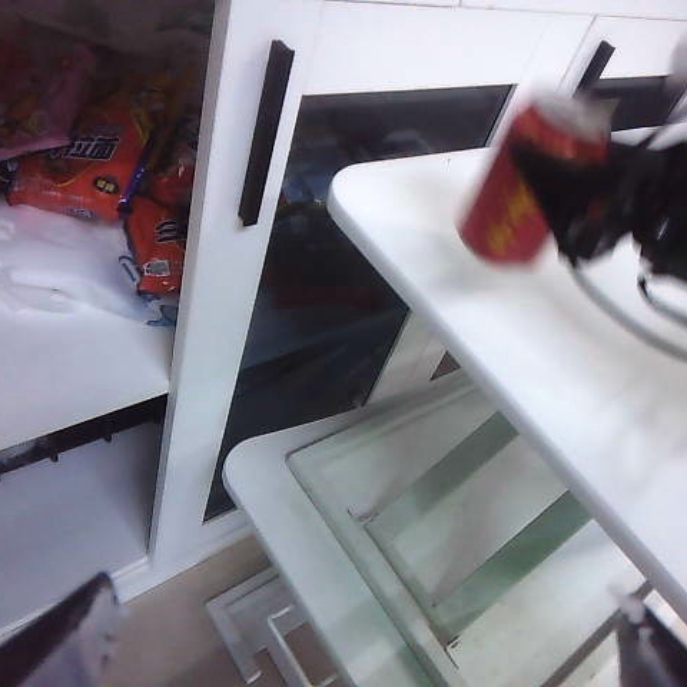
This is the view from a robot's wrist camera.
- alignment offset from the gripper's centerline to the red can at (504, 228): 5cm to the right; 5cm down
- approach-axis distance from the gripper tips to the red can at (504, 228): 33cm
